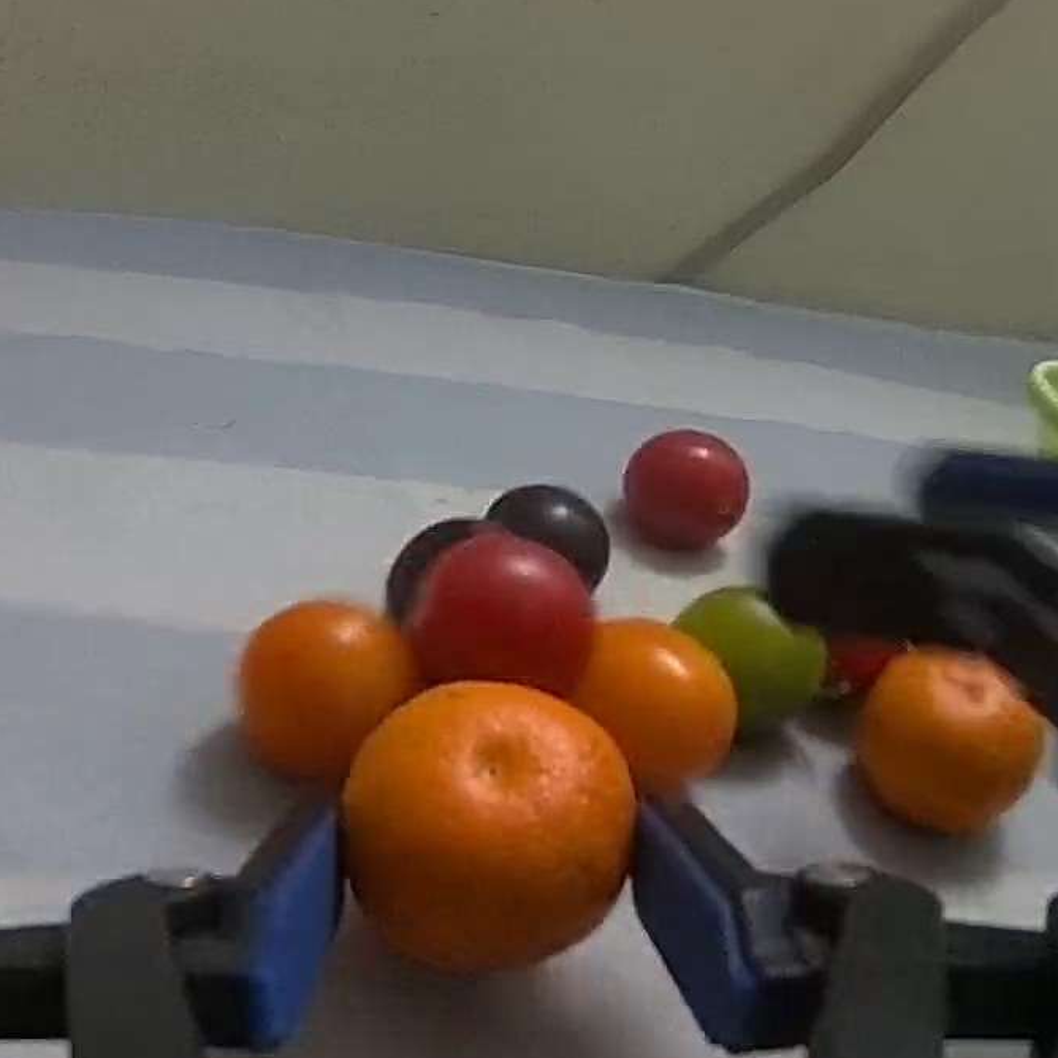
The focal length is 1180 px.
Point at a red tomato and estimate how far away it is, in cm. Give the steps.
Position in the image: (498, 607)
Endpoints: (416, 601), (594, 620)
Apparent size = sqrt((594 - 416)**2 + (620 - 601)**2) = 179 px
Real size ~ 2.9 cm
Depth = focal length * real size / apparent size = 1180 * 2.9 / 179 = 19.1 cm
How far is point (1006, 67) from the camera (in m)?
0.462
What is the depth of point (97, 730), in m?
0.192
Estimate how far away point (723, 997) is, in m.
0.105
